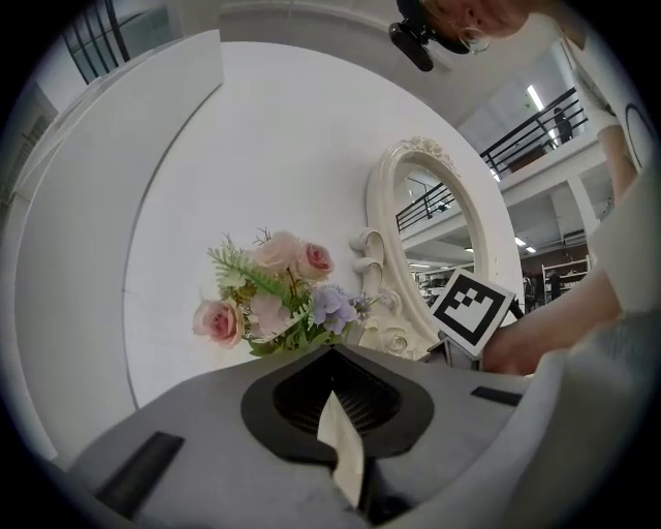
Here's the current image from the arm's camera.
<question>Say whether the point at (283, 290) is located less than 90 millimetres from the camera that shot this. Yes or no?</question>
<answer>No</answer>
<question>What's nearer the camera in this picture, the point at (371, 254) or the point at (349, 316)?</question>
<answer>The point at (349, 316)</answer>
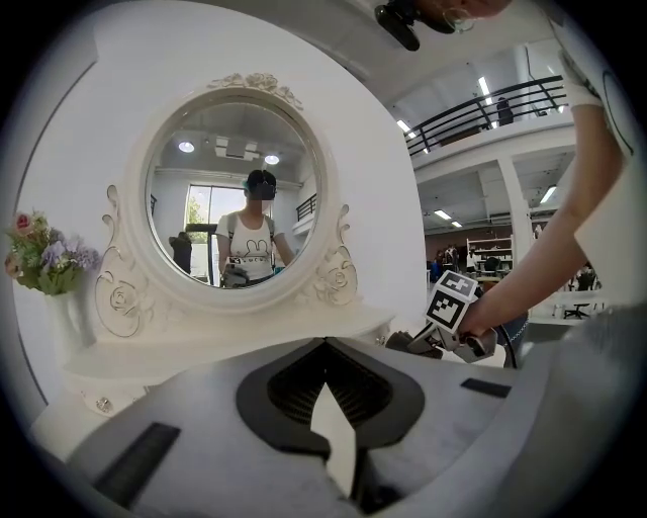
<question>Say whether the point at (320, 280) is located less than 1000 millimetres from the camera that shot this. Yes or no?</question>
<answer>Yes</answer>
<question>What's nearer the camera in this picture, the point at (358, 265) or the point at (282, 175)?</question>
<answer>The point at (282, 175)</answer>
